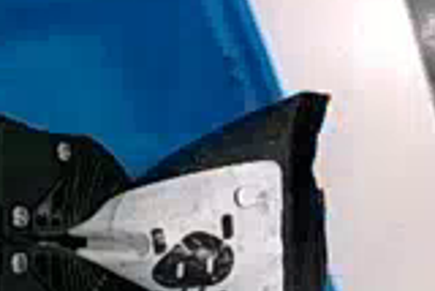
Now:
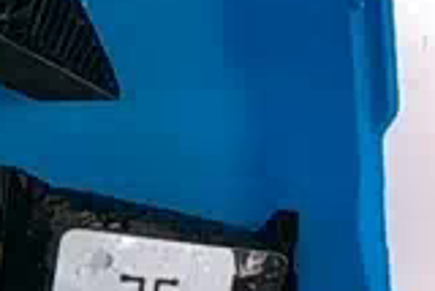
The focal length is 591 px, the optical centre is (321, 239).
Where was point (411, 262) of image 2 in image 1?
out of view
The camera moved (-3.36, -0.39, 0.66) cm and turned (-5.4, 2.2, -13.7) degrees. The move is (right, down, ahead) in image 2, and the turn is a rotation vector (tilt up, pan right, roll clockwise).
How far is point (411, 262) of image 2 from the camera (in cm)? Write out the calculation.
Match in image 1: out of view, so can't triangulate
Depth by eye ≈ 36.9 cm
